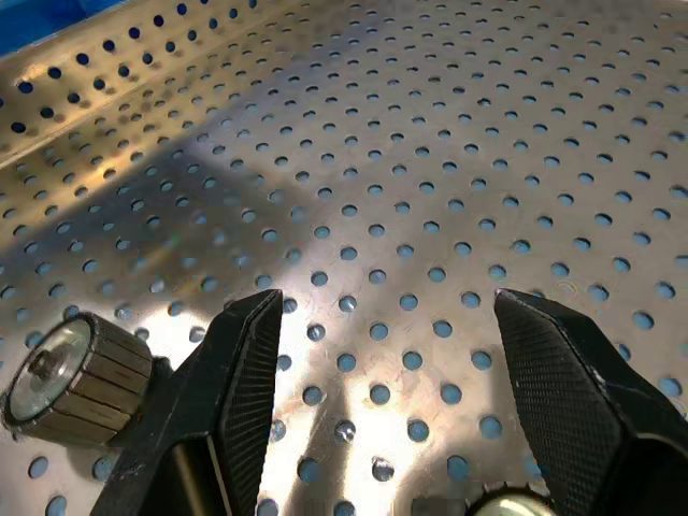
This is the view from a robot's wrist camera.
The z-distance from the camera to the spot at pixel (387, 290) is 15.0 cm.
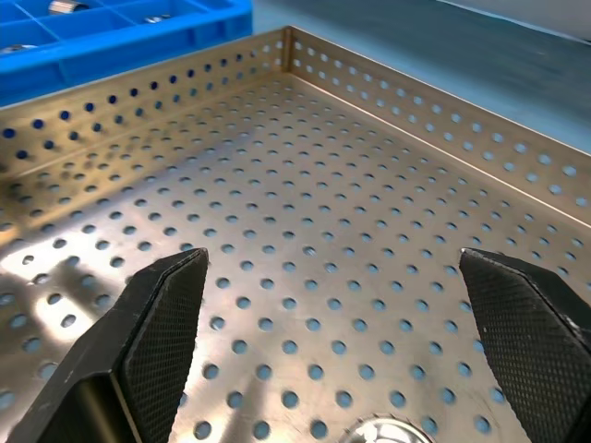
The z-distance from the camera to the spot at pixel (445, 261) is 19.5 cm.
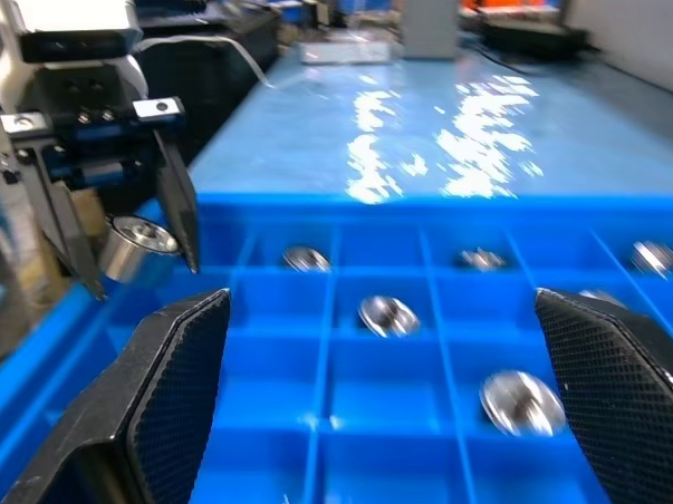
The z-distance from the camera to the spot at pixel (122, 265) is 20.1 cm.
